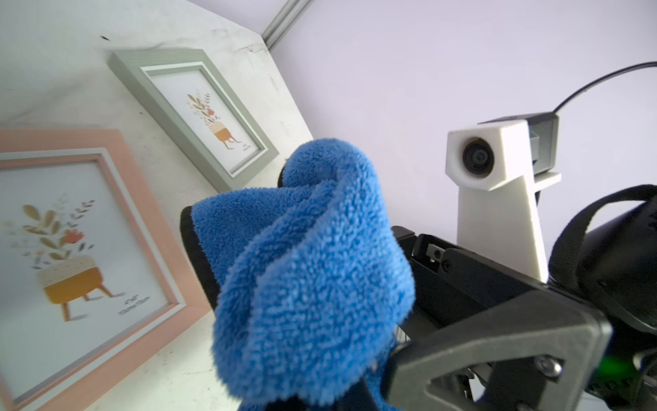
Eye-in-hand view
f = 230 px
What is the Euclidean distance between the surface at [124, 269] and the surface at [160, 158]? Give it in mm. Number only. 121
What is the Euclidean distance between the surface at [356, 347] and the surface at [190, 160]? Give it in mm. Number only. 305
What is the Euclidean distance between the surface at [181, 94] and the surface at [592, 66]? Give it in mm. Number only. 716
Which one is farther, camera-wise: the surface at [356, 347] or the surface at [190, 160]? surface at [190, 160]
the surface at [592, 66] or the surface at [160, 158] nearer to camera surface at [160, 158]
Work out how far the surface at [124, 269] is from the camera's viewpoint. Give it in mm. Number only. 203
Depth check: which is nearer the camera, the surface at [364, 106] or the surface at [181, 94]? surface at [181, 94]
